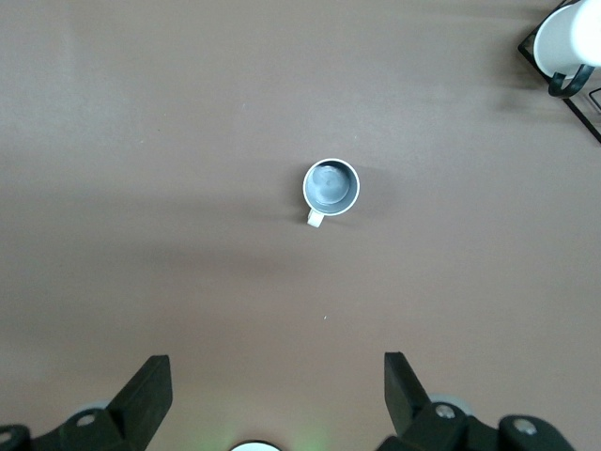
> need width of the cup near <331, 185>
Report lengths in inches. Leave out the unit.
3.6
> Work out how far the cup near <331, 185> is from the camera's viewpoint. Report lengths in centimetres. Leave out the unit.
62.0
